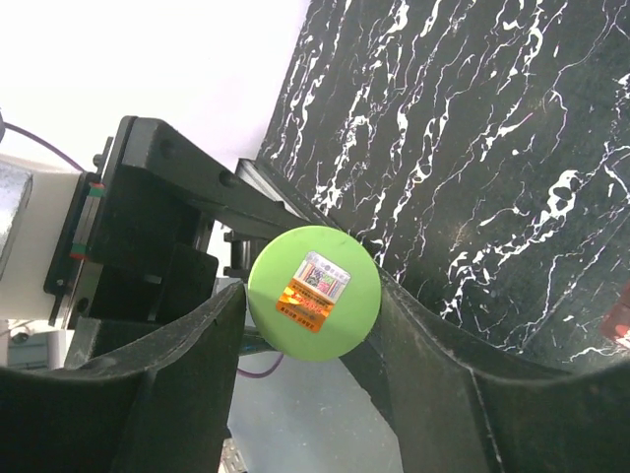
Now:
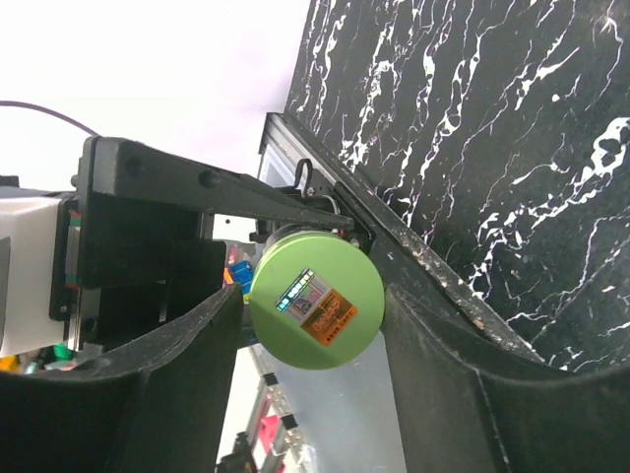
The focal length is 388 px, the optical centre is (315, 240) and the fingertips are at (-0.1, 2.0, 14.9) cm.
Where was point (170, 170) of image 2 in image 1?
[196, 161]
